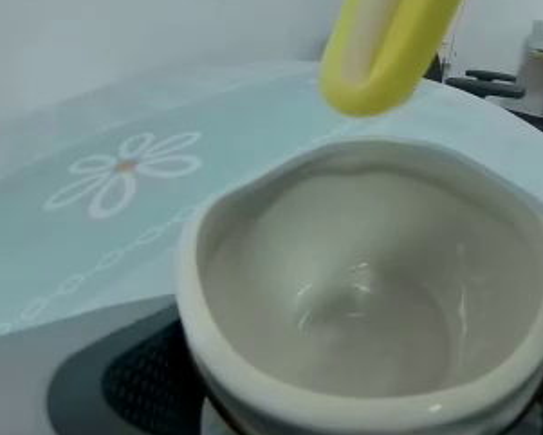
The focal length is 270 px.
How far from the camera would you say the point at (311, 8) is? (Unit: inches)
Around 38.0 inches

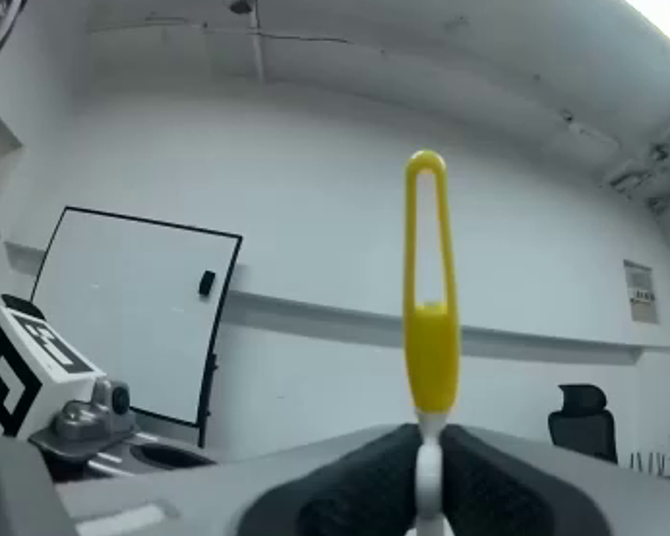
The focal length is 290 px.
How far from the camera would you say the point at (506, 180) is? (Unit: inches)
Around 75.9 inches

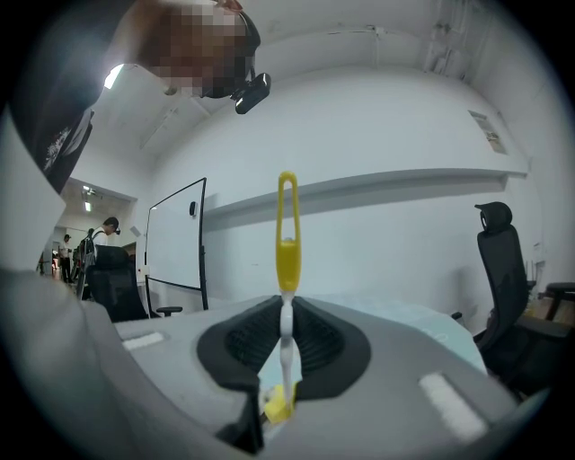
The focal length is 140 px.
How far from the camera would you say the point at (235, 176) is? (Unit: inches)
Around 43.1 inches

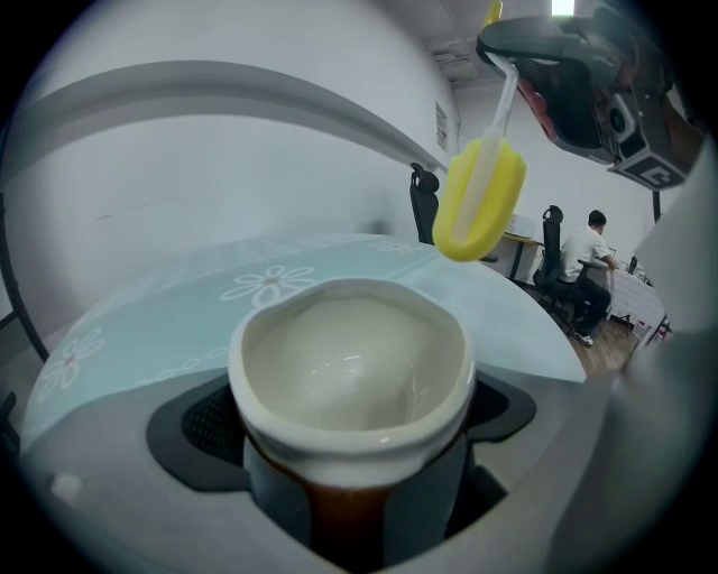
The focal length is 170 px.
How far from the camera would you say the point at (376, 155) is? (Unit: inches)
Around 44.9 inches

